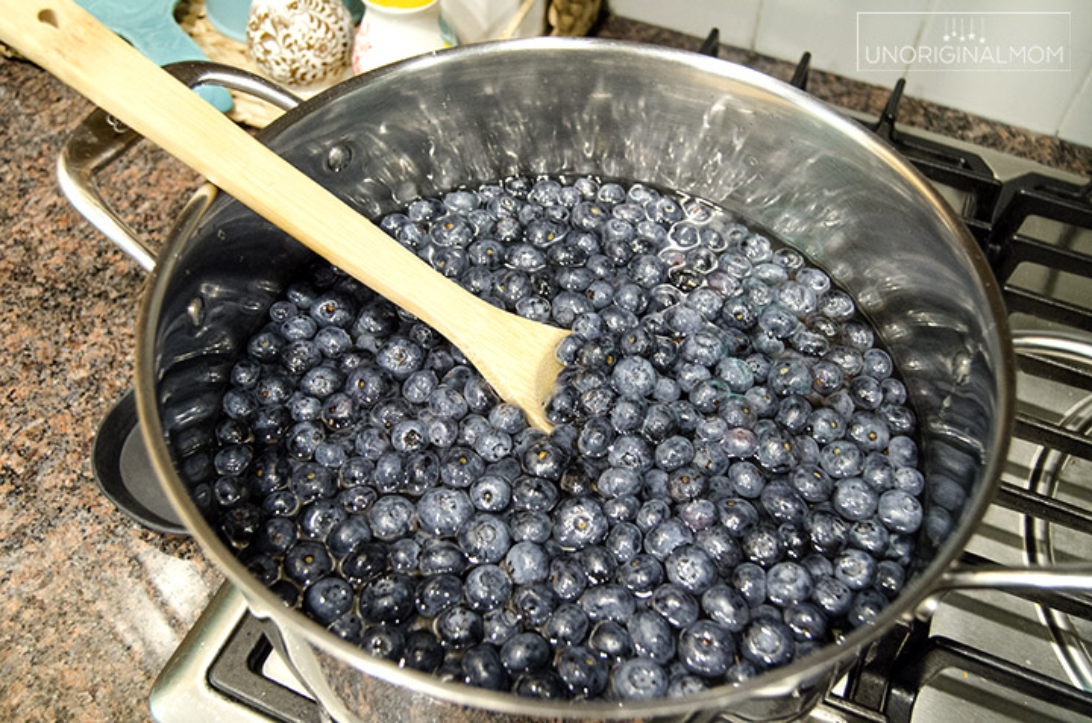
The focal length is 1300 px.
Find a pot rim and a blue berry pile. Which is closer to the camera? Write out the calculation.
Pot rim: at (602, 711), depth ≈ 39.1 cm
Blue berry pile: at (631, 475), depth ≈ 54.1 cm
Depths: 39.1 < 54.1
Closer: pot rim
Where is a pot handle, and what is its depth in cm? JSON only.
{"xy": [119, 140], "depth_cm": 50.7}
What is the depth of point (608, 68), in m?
0.586
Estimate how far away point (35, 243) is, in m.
0.657
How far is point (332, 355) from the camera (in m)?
0.585
